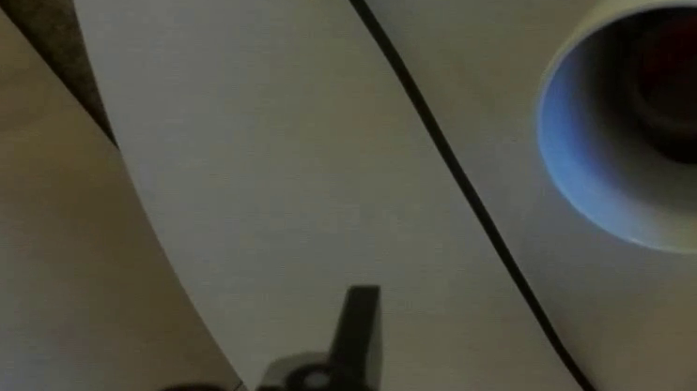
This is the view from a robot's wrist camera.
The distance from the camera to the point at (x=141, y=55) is 18 in.
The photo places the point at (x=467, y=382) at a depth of 20 in.
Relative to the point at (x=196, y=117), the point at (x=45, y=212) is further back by 44 in.
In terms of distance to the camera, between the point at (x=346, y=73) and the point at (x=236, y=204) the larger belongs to the point at (x=236, y=204).
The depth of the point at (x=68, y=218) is 64 in.
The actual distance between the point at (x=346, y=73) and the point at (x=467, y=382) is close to 10 in.
